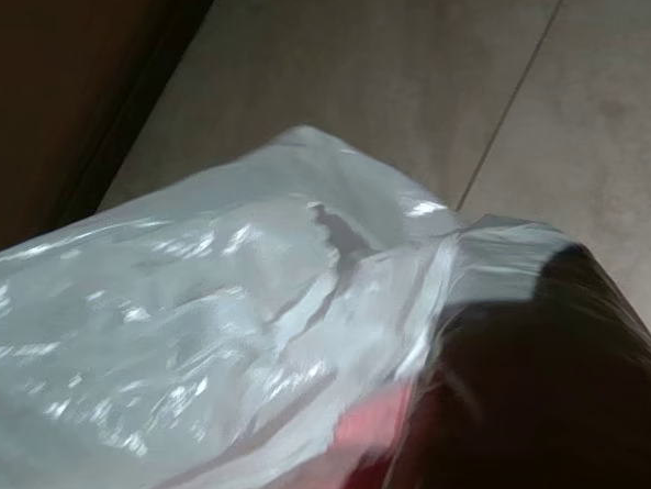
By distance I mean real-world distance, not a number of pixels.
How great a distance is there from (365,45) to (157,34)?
0.191 m

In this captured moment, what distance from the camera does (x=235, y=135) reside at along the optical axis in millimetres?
625

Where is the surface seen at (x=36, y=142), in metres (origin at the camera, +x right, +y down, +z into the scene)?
(-0.221, -0.079, 0.618)

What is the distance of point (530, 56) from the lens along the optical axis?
51.8 centimetres

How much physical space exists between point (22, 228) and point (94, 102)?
0.386 feet

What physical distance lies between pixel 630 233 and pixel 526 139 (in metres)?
0.105

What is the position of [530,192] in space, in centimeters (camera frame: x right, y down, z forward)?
(14.4, -3.6, 48.4)

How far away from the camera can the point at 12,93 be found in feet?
1.933

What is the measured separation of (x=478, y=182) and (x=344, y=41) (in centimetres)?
18.3

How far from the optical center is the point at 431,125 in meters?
0.539

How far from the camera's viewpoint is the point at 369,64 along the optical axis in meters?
0.585

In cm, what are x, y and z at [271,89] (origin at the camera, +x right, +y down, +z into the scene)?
(-4.2, -12.9, 62.3)

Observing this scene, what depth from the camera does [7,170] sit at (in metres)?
0.608

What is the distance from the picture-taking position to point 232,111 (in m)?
0.635

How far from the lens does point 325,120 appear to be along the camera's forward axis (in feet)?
1.925

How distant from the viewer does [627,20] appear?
0.491 m

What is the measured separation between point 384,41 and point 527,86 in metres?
0.132

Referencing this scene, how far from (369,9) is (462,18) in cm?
8.5
